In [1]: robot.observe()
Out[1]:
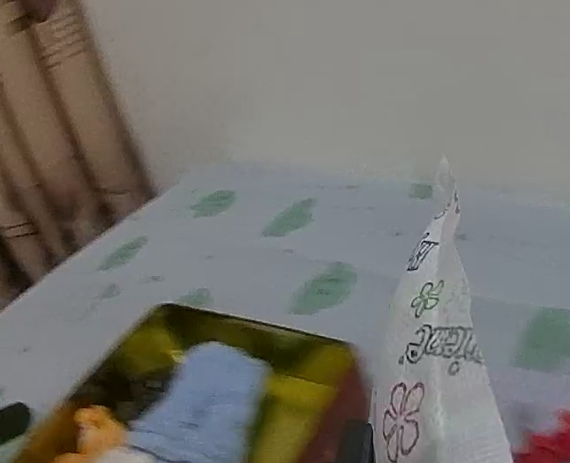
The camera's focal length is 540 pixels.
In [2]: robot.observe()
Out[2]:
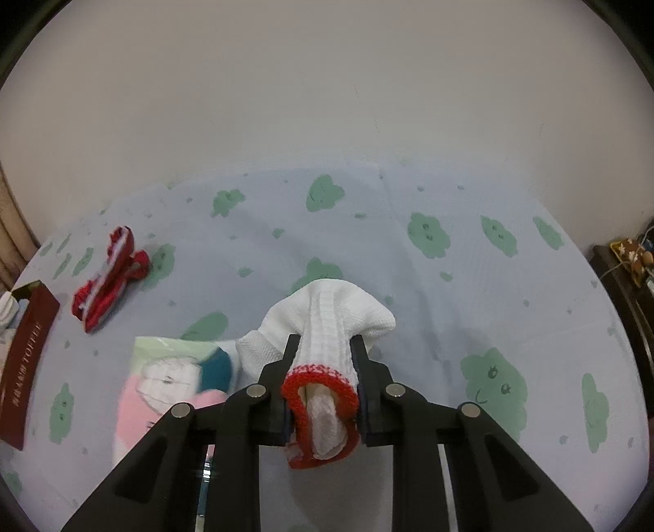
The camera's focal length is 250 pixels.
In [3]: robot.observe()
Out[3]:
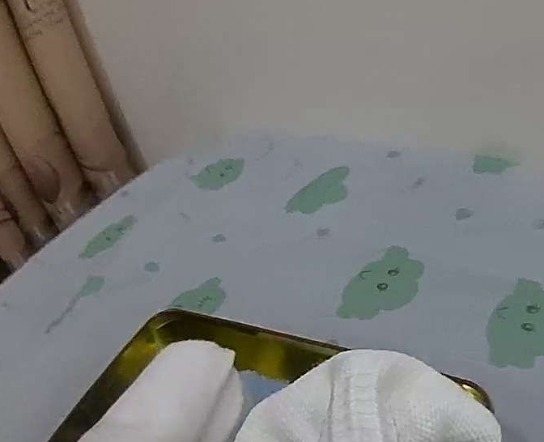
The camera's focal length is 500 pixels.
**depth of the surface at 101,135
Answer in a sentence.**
From the lens, the surface at 101,135 is about 79.0 cm away.

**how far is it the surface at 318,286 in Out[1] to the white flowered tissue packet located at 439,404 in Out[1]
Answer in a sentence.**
From the surface at 318,286 in Out[1] to the white flowered tissue packet located at 439,404 in Out[1] it is 37.7 cm.

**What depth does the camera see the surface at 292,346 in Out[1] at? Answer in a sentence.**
The surface at 292,346 in Out[1] has a depth from the camera of 34.5 cm.

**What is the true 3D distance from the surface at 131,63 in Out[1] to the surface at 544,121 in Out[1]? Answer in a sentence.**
Measured point to point, the surface at 131,63 in Out[1] and the surface at 544,121 in Out[1] are 64.9 cm apart.

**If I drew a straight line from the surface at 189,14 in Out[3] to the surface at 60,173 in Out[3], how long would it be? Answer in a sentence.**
The surface at 189,14 in Out[3] and the surface at 60,173 in Out[3] are 35.6 cm apart.

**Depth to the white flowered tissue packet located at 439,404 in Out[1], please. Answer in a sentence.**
The camera's distance to the white flowered tissue packet located at 439,404 in Out[1] comes out to 8.0 cm.

